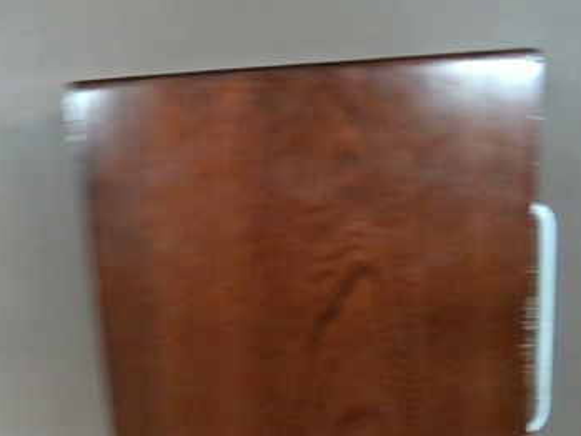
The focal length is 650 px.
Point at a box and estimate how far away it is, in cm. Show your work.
Pixel: (317, 336)
Edge pixels: (103, 352), (525, 322)
Size in pixels = √((525 − 103)² + (352 − 322)²) = 423 px
Actual size ≈ 25.1 cm
Depth = focal length × actual size / size in pixels = 650 × 25.1 / 423 = 38.6 cm
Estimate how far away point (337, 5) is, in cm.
54.3
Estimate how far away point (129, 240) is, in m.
0.37
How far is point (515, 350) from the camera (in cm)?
38.3
